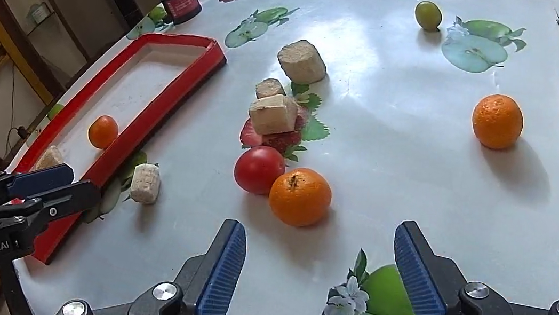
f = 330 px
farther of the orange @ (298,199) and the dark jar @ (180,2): the dark jar
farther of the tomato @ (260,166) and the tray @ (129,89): the tray
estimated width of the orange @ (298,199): 3.6 centimetres
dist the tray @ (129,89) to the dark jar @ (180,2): 18.5 centimetres
